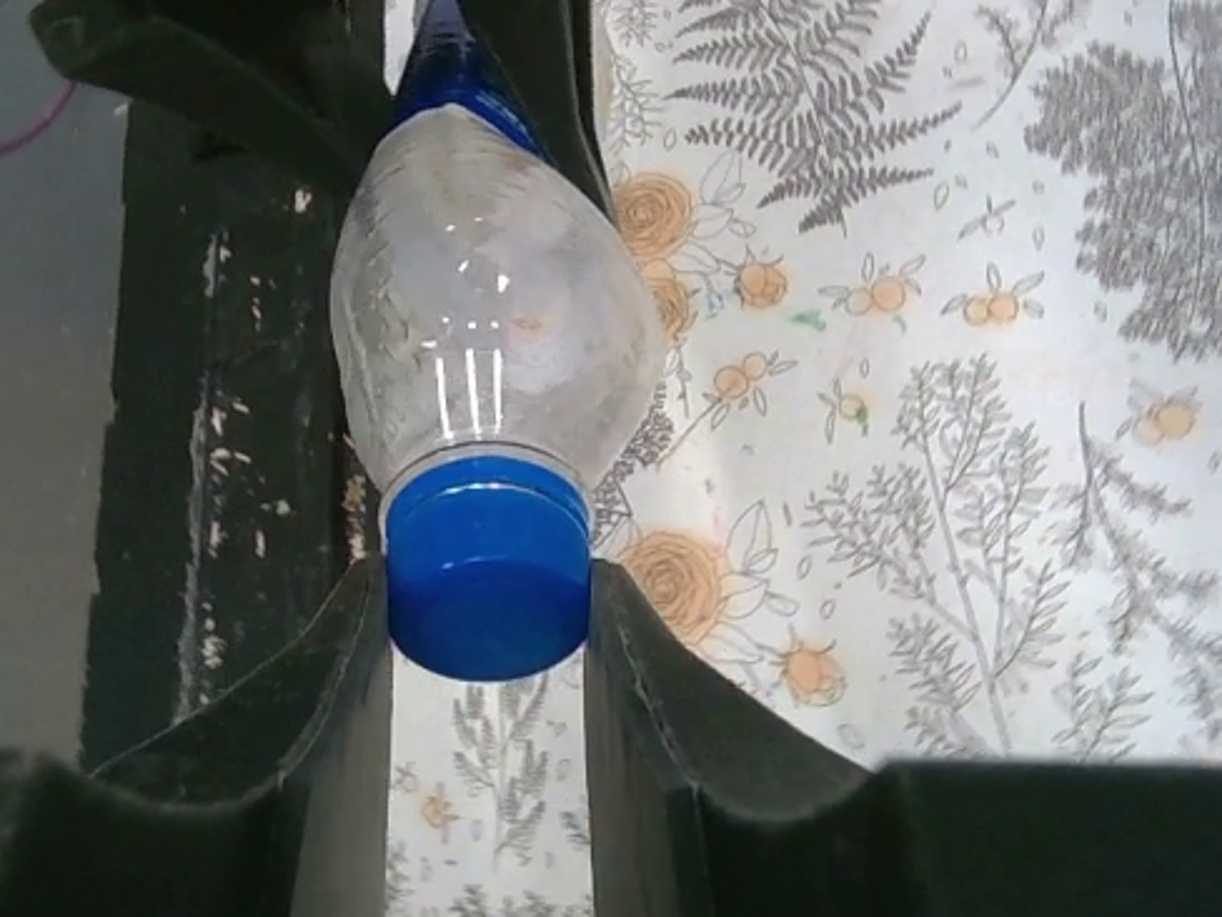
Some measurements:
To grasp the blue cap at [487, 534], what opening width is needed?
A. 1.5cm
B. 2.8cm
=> B.
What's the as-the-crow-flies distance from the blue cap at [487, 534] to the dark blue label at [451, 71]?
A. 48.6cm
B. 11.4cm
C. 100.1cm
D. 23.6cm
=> B.
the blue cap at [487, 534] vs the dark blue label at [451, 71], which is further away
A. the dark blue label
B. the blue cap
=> A.
